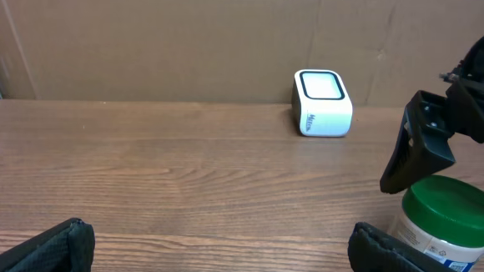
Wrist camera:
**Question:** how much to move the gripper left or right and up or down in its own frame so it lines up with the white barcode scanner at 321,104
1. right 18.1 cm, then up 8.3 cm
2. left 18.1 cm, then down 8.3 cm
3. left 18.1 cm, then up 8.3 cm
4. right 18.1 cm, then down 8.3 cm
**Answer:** 4

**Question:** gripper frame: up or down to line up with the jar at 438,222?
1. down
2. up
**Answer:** 1

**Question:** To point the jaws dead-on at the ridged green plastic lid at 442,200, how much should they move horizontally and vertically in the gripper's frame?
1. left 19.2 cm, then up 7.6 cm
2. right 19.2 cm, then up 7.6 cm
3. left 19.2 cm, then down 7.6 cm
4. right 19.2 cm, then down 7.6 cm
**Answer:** 4

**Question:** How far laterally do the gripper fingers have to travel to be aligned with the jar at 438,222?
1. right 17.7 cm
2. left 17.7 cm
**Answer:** 1

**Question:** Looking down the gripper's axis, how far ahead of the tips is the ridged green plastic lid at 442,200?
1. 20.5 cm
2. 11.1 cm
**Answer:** 2

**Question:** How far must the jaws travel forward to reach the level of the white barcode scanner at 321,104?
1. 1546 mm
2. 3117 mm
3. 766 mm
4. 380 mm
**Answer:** 4

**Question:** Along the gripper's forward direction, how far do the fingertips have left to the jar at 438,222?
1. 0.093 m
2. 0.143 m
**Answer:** 1

